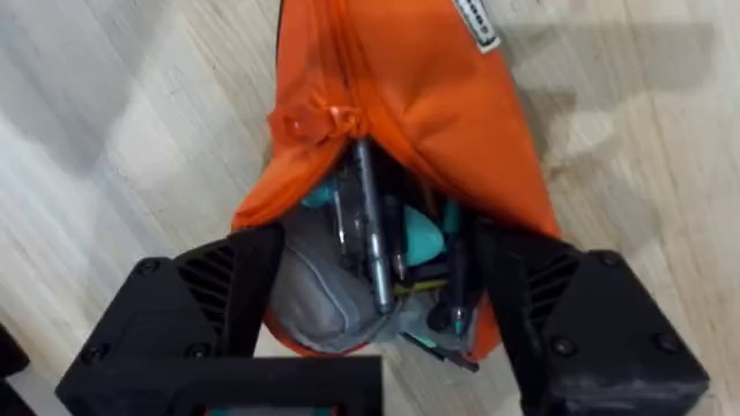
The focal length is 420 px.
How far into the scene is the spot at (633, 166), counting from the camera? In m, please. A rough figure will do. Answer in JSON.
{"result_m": 0.22}
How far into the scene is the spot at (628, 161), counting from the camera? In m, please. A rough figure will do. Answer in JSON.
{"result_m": 0.22}
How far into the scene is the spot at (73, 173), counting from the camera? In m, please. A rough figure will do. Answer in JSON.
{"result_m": 0.28}
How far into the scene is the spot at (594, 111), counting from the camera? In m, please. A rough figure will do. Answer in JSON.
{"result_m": 0.22}
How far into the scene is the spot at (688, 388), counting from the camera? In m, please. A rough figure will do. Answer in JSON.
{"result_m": 0.10}
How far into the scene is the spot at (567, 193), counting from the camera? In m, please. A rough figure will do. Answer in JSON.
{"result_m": 0.23}
